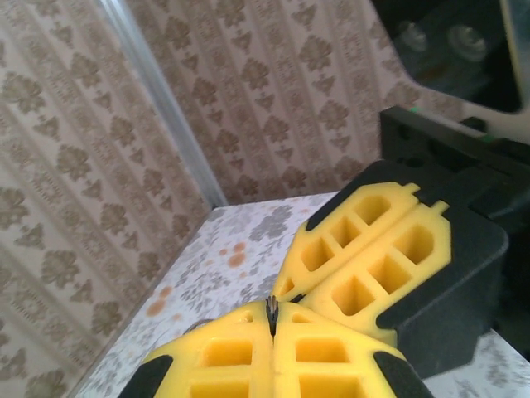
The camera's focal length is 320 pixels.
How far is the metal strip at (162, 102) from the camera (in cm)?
78.5
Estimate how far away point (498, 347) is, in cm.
35.3
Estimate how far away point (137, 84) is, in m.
0.766
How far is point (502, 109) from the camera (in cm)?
8.2
